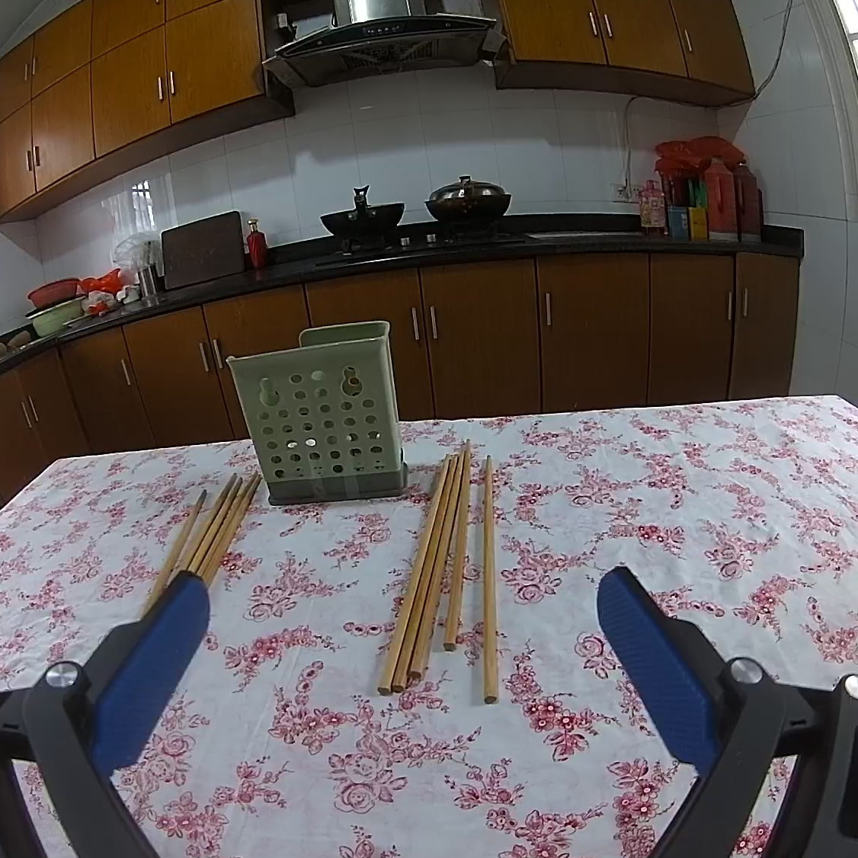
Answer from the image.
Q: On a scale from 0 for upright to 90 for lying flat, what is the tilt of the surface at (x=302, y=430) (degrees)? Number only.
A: 5
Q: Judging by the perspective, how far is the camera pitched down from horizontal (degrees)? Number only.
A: 25
